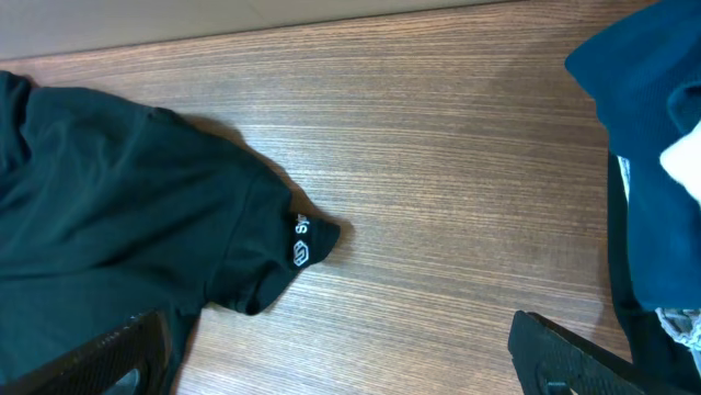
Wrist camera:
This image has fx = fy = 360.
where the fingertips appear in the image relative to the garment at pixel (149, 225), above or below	below
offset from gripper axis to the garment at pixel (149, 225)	0.200 m left and 0.103 m down
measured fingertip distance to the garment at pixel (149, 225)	0.328 m
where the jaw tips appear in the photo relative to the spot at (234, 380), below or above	above
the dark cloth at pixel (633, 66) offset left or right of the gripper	0.139 m right
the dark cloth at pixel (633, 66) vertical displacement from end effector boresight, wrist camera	0.058 m up
